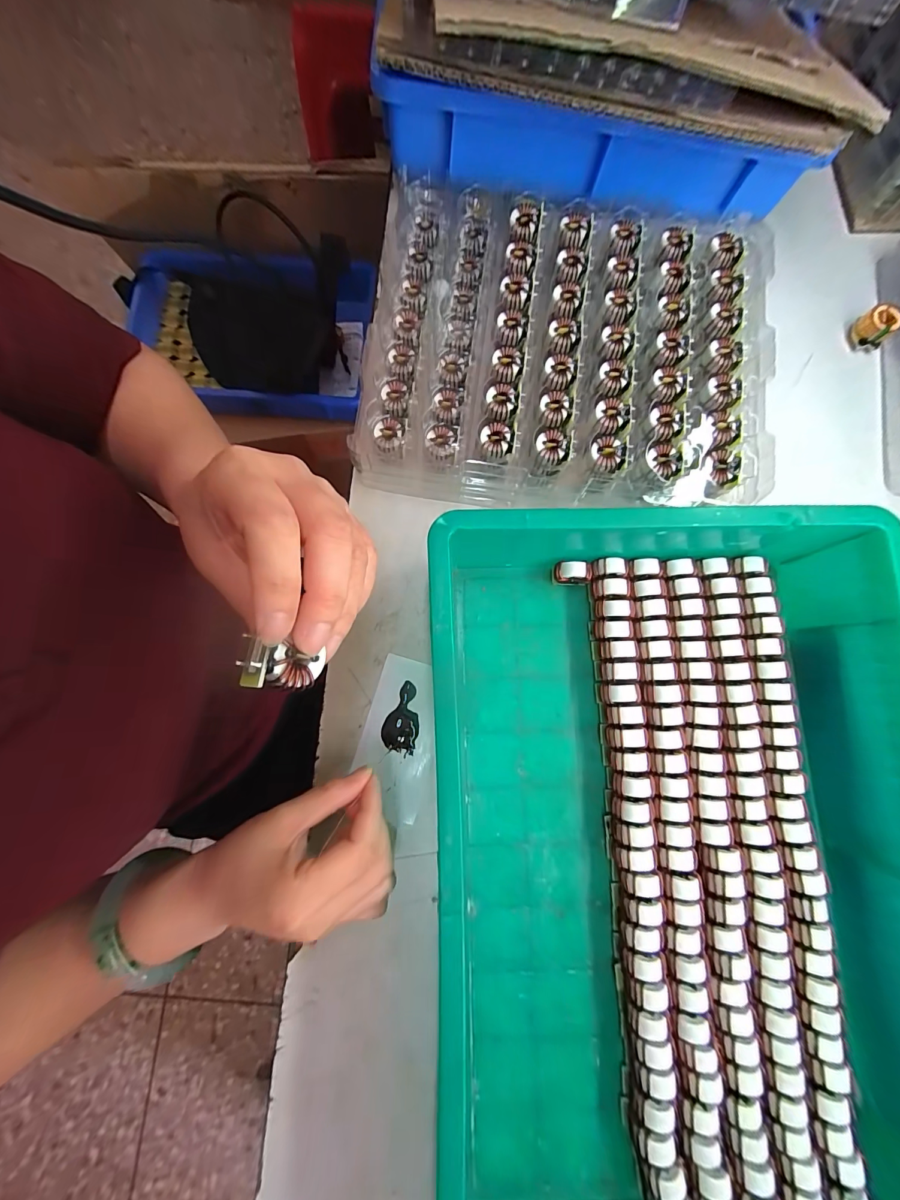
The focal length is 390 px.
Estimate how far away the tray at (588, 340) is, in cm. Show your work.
Endpoints: (364, 340), (774, 340)
Actual size ≈ 32.0 cm
Size in pixels = 774 - 364 = 410 px
Distance from the camera = focal length * actual size / size in pixels = 390 * 32.0 / 410 = 30.4 cm
